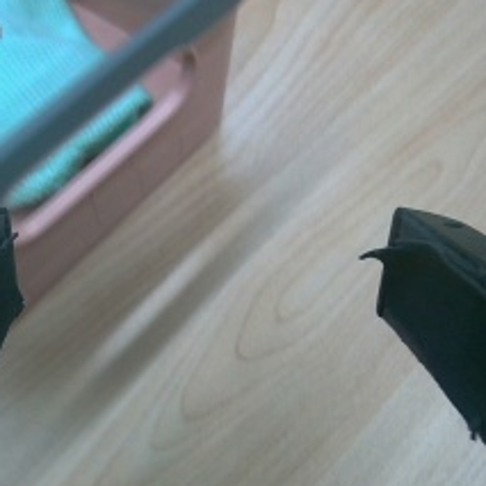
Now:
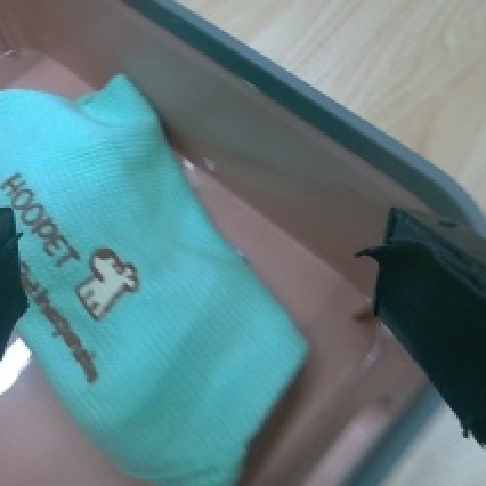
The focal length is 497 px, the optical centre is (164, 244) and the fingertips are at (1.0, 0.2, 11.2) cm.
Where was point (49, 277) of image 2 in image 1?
out of view
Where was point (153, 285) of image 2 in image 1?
[14, 39]
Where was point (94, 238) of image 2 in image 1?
out of view
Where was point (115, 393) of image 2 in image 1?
out of view
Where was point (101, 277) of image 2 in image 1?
out of view
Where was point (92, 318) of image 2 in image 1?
out of view
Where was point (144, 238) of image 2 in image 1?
[16, 18]
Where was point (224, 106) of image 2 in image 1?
out of view
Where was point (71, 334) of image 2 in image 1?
out of view
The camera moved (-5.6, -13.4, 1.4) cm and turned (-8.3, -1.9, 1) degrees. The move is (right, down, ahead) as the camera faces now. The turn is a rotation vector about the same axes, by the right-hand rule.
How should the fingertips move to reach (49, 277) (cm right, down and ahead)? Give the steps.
In image 1: out of view, so can't triangulate
Depth ≈ 19.3 cm
Right of the camera = (x − centre x) × depth / focal length = (49 − 164) × 19.3 / 497 = -4.5 cm
Down from the camera = (y − centre y) × depth / focal length = (277 − 244) × 19.3 / 497 = 1.3 cm
From the fingertips = (right, down, depth) − fingertips = (-4.5, 1.3, 19.3) − (1.0, 0.2, 11.2) = (-5.5, 1.1, 8.1) cm
Would closing now pinch that exact spot? no
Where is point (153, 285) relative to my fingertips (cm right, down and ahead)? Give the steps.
In image 1: (14, 39)
Lens distortion: small
Corrected for the turn = (14, 39) rotated by (8.3, 1.9, -1) degrees = (17, -46)
Disparity in y = -46 − 285 = -331 px
Pixels from centre = -46 − 244 = -290 px
Depth = (focal length × move down − pixels from centre × move ahead) / disparity = (497 × (-13.4) − (-290) × 1.4) / (-331) = (-6659.8 − (-406)) / (-331) = -6253.8 / (-331) = 18.9 cm
Right of the camera = (x − centre x) × depth / focal length = (153 − 164) × 18.9 / 497 = -0.4 cm
Down from the camera = (y − centre y) × depth / focal length = (285 − 244) × 18.9 / 497 = 1.6 cm
From the fingertips = (right, down, depth) − fingertips = (-0.4, 1.6, 18.9) − (1.0, 0.2, 11.2) = (-1.4, 1.4, 7.7) cm
Would closing now pinch that exact spot? no
